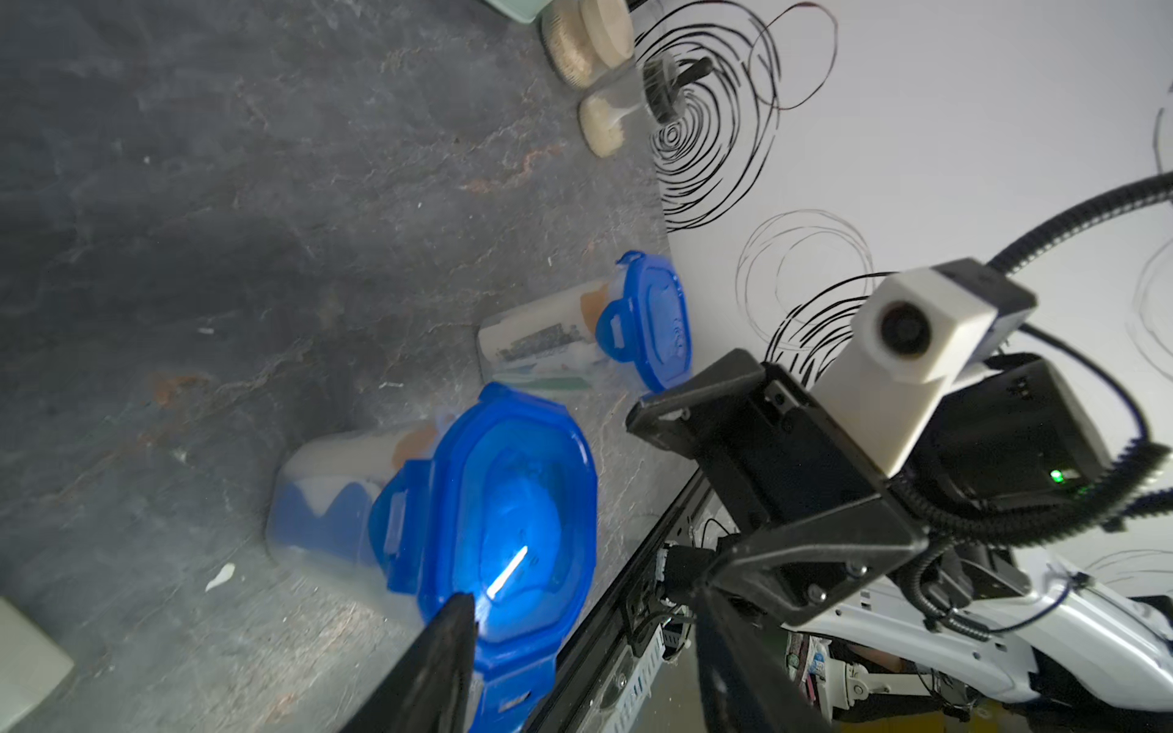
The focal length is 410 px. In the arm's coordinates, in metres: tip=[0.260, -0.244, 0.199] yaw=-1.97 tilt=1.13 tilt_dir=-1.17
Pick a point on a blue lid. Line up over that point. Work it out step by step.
Blue lid: pixel (503, 495)
Where the gripper would land: (292, 544)
Gap right in the picture: about 0.014 m
Gap up in the picture: about 0.022 m
Picture right, in the arm's axes = (cos(yaw), sin(yaw)) = (cos(-1.97), sin(-1.97)) = (-0.389, -0.921)
Picture up, in the arm's axes = (-sin(yaw), cos(yaw)) = (0.921, -0.389)
Move = gap right * picture right + gap up * picture up = 0.014 * (-0.389, -0.921) + 0.022 * (0.921, -0.389) = (0.015, -0.021) m
Goal = tip + move = (0.260, -0.244) + (0.015, -0.021) = (0.275, -0.265) m
Distance to move = sqrt(0.015^2 + (-0.021)^2) = 0.026 m
Lined up before moving (within 0.02 m)? 0.026 >= 0.02, so no
